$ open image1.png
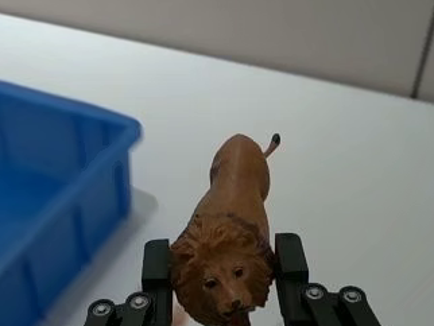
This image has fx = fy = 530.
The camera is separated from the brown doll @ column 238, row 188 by 0.172 m.
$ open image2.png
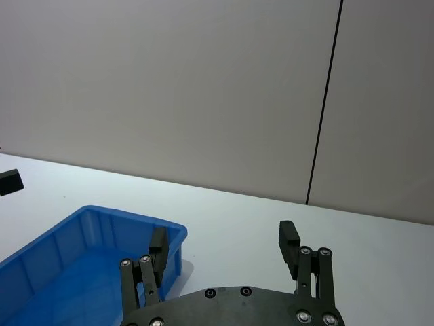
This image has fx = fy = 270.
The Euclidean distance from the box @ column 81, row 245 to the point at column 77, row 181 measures 0.268 m.
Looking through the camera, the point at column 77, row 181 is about 0.630 m away.
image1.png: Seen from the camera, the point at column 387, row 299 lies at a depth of 0.342 m.
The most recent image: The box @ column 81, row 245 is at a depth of 0.407 m.
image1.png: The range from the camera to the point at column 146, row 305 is 0.142 m.
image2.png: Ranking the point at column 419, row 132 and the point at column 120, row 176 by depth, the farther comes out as the point at column 120, row 176.
